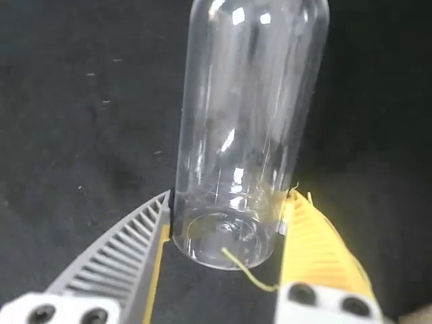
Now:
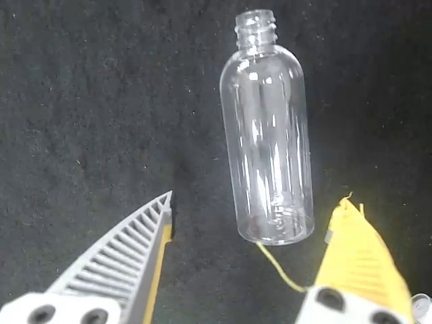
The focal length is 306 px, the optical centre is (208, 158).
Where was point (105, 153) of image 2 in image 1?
[35, 182]
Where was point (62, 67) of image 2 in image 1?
out of view
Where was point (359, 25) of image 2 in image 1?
out of view
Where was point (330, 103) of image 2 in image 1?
hidden
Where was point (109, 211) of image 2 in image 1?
[62, 248]
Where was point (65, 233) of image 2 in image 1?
[26, 282]
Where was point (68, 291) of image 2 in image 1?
on the gripper
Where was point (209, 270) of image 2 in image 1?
[195, 291]
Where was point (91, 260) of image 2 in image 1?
on the gripper
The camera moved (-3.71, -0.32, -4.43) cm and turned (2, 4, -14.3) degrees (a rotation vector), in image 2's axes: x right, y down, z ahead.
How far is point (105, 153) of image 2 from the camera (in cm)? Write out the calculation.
Match in image 1: (35, 182)
Lens distortion: small
Without the rotation = (35, 182) rotated by (-2, -4, 14.3) degrees = (4, 146)
Disparity in x = 4 - 105 = -101 px
Pixels from centre = 4 - 208 = -204 px
Depth = (focal length * move right - pixels from centre * move ahead) / disparity = (306 * (-3.71) - (-204) * (-4.43)) / (-101) = (-1135.26 - 903.72) / (-101) = -2038.98 / (-101) = 20.2 cm
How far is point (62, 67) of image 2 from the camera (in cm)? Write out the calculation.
Match in image 1: out of view, so can't triangulate
Estimated depth: about 19.6 cm
